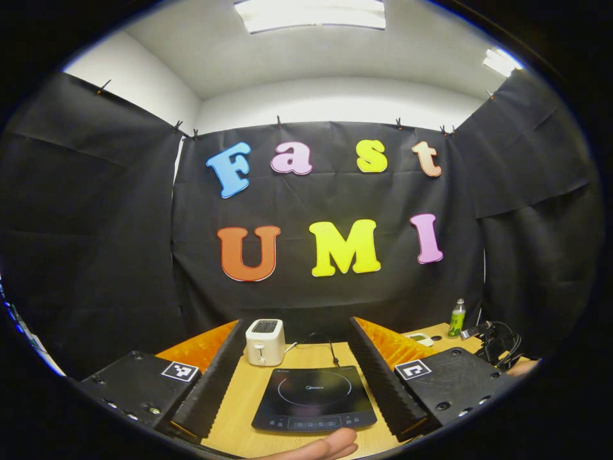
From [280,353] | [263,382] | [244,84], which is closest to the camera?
[263,382]

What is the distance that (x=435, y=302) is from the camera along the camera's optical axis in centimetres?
83.2

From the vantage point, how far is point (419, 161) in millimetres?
1056

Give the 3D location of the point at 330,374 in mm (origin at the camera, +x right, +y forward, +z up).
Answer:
(80, 485, -512)

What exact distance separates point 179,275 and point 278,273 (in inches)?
20.04

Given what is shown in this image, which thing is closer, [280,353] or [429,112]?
[280,353]

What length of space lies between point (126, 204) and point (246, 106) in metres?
1.690

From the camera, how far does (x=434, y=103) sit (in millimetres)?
1320

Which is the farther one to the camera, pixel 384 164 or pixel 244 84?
pixel 244 84

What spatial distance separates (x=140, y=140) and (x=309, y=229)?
103.1 centimetres

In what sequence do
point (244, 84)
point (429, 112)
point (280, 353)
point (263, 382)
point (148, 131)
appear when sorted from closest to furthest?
point (263, 382) → point (280, 353) → point (148, 131) → point (429, 112) → point (244, 84)

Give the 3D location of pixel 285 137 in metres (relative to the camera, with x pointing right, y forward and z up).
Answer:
(-0.116, 1.064, 0.604)

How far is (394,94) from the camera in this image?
146.7cm

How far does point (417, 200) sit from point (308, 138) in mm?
729

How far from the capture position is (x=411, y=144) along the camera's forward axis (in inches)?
42.63

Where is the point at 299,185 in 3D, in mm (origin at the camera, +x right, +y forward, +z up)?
(-33, 1013, 256)

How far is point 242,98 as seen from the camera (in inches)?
66.97

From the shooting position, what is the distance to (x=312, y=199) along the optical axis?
1.006 metres

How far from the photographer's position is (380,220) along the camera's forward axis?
99.1 cm

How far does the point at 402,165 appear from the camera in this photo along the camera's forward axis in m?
1.053

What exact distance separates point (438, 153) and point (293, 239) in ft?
3.802

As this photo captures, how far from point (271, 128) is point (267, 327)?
1167 mm
